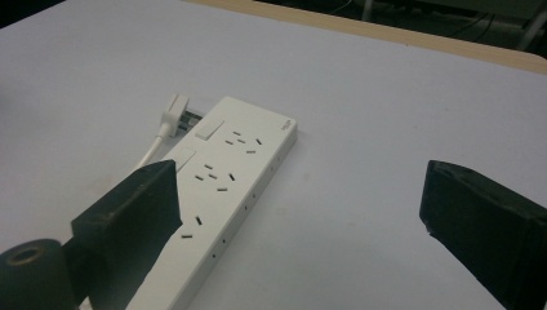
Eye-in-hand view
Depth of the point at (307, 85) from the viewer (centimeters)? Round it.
35
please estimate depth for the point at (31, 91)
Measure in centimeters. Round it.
35
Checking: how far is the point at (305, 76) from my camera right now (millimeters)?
361
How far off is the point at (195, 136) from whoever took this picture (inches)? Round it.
10
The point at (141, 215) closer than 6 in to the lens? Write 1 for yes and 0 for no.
1
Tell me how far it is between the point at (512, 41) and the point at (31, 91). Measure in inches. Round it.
80
